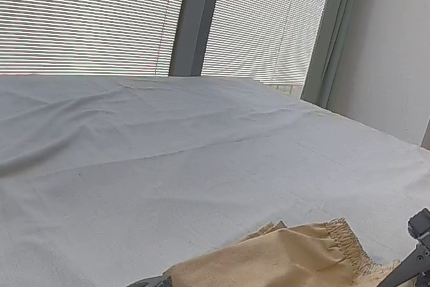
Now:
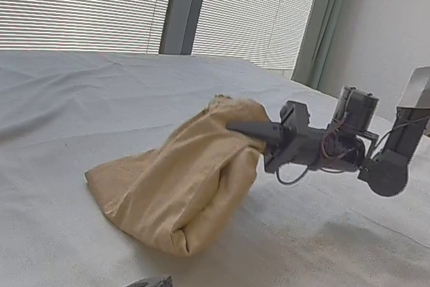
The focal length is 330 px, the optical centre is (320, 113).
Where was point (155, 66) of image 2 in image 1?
[166, 88]
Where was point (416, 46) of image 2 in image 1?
[425, 60]
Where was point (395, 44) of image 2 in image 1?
[403, 59]
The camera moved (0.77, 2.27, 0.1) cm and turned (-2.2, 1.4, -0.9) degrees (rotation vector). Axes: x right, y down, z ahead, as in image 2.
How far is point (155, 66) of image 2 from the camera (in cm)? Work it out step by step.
Match in image 1: (166, 88)
Lens distortion: too large to triangulate
Depth: about 111.0 cm
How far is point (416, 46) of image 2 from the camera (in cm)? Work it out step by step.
Match in image 1: (425, 60)
Lens distortion: small
Without the rotation = (425, 60) rotated by (2.2, -1.4, 0.9) degrees = (418, 49)
Parallax in y = 49 - 46 = 3 px, too small to triangulate
Depth: about 209.6 cm
